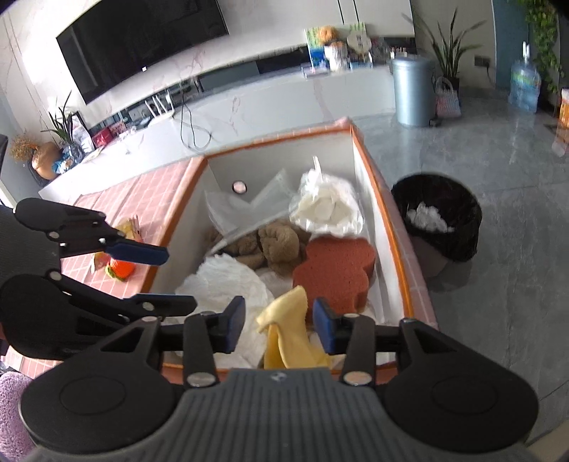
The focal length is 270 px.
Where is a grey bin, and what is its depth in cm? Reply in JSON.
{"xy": [413, 73], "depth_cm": 103.8}
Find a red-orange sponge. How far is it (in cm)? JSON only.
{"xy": [336, 272], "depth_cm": 25.8}
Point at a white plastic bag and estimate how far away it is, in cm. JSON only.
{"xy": [324, 206], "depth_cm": 28.1}
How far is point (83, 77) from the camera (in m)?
1.242
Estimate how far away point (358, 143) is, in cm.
28.8
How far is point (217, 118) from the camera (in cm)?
147.4
